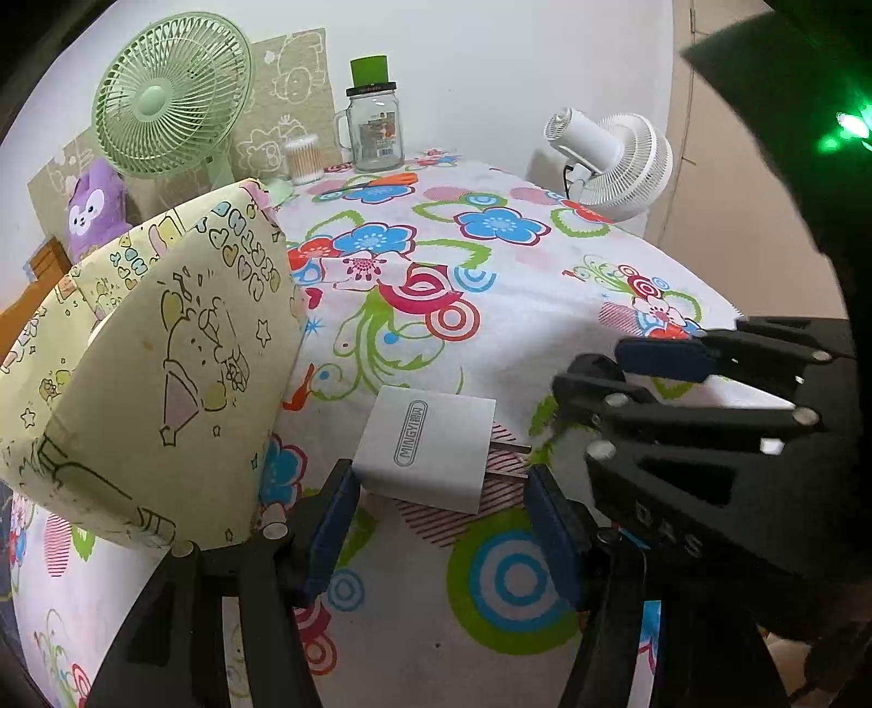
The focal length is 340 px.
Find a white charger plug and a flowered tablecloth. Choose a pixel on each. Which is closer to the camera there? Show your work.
White charger plug: at (428, 447), depth ~ 11.1 cm
Flowered tablecloth: at (491, 262), depth ~ 22.6 cm
Comparison: 11.1 < 22.6
Answer: white charger plug
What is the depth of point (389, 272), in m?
0.22
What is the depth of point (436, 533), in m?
0.11
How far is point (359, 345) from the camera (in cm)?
17.9
